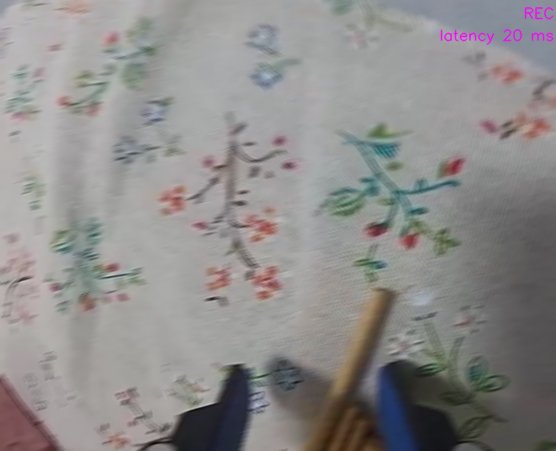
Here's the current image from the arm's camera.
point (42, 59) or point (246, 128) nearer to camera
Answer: point (246, 128)
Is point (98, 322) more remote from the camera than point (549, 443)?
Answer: yes
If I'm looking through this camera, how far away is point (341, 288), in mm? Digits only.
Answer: 120
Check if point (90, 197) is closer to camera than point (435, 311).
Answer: no
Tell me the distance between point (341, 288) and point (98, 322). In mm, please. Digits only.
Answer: 110
